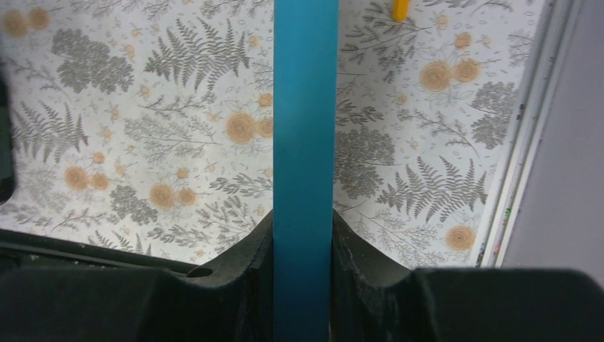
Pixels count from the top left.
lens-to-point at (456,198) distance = 44.6 centimeters
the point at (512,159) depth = 43.0 centimeters
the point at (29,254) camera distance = 53.7 centimeters
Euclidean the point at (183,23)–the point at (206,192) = 24.5 centimeters
